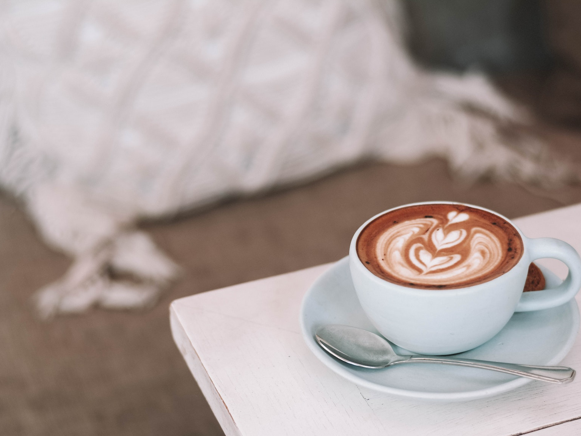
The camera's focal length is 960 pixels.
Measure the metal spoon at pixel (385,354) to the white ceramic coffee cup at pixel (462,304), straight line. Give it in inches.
My estimate is 2.2 in.
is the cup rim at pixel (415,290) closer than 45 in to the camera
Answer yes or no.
yes
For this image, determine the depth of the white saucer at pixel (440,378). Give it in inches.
About 20.3 in from the camera.
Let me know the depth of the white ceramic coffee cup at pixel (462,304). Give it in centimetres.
I'd say 49.8 cm.
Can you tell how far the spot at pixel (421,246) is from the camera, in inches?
The spot at pixel (421,246) sits about 21.1 in away.
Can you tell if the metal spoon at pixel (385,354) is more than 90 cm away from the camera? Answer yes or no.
no
